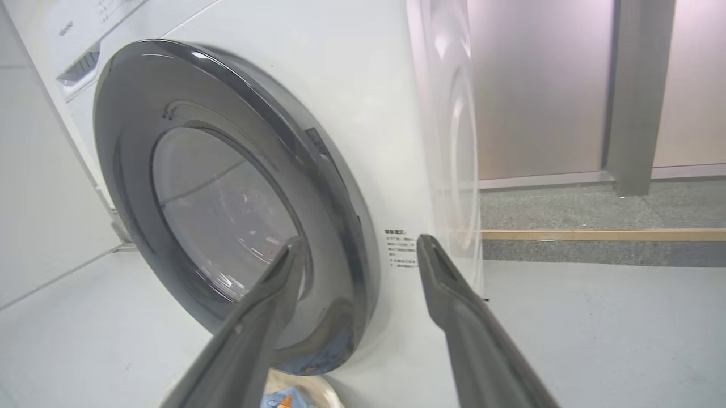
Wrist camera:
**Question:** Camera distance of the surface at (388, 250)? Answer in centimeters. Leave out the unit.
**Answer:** 30.5

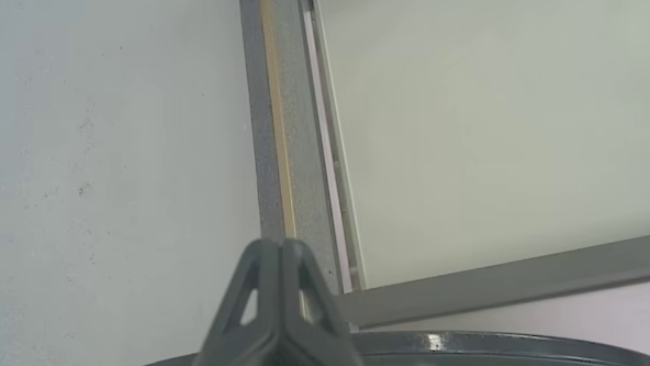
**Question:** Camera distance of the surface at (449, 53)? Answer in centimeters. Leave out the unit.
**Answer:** 161.3

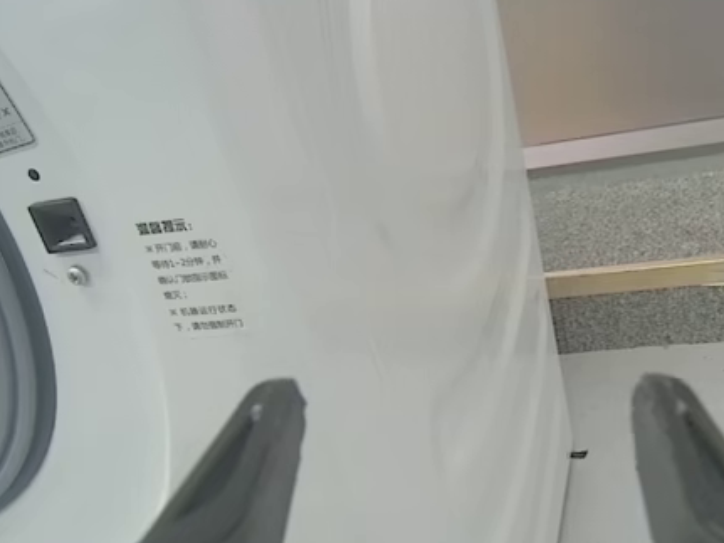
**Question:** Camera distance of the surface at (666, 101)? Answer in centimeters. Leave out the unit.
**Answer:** 117.9

